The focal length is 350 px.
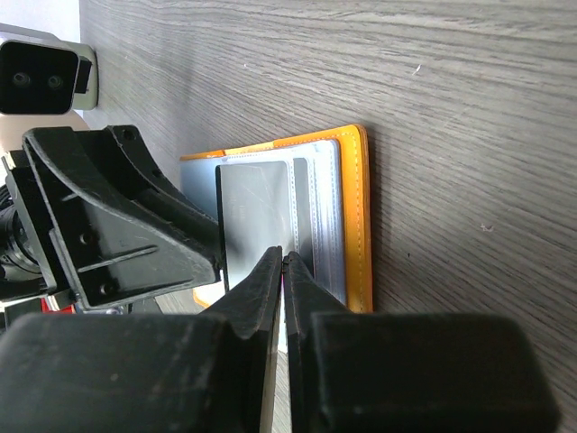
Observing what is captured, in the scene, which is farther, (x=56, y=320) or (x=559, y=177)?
(x=559, y=177)

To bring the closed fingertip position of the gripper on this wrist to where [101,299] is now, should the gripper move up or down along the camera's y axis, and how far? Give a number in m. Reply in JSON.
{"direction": "down", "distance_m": 0.027}

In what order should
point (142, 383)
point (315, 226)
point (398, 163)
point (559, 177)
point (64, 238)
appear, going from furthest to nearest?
1. point (64, 238)
2. point (315, 226)
3. point (398, 163)
4. point (559, 177)
5. point (142, 383)

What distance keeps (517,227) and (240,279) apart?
0.129m

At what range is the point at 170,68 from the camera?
271 millimetres

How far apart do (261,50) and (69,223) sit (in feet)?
0.438

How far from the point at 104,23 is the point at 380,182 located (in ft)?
1.475

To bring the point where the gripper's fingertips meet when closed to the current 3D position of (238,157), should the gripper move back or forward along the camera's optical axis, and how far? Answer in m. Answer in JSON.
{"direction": "forward", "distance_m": 0.025}

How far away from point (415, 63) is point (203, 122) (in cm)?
15.8

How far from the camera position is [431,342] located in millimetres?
33

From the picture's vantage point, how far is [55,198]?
0.596 ft

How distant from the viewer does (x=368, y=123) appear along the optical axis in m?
0.129

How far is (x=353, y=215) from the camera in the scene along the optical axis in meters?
0.128

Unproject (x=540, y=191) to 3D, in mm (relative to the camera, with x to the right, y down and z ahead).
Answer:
(63, -6, 88)

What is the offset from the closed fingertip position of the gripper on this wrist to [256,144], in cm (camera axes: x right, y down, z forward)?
(-1.5, -5.6, 3.8)

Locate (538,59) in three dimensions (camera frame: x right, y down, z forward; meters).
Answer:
(0.061, -0.038, 0.086)

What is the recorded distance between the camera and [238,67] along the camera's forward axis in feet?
0.640

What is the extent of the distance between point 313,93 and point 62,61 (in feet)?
0.517

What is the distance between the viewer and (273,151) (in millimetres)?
155

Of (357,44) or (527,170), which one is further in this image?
(357,44)

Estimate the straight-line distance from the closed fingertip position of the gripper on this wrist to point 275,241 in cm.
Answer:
1.4

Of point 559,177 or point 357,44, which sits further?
point 357,44

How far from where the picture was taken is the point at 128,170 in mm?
208

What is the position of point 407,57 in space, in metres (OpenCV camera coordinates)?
(0.038, -0.051, 0.114)

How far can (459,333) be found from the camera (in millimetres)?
34

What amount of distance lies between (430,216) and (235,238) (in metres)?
0.102

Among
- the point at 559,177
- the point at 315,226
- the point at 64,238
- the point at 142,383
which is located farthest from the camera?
the point at 64,238
